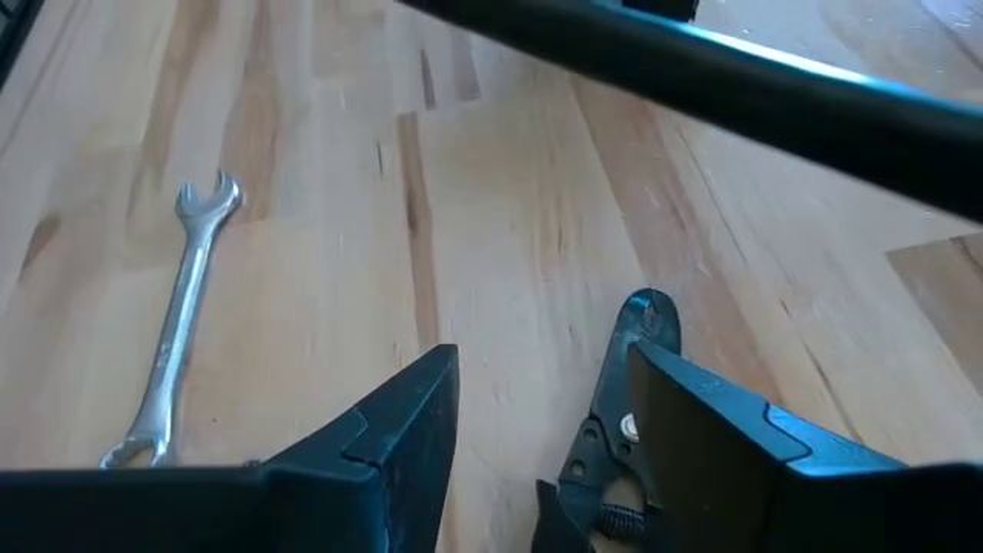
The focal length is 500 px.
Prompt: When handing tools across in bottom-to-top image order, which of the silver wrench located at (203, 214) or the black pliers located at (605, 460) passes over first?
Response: The black pliers

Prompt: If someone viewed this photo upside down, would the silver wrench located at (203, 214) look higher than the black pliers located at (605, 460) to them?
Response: No

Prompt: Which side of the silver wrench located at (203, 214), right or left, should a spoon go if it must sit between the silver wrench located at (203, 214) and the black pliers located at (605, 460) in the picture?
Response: Right

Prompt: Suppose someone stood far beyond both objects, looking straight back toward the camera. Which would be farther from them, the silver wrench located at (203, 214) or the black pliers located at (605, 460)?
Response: The black pliers

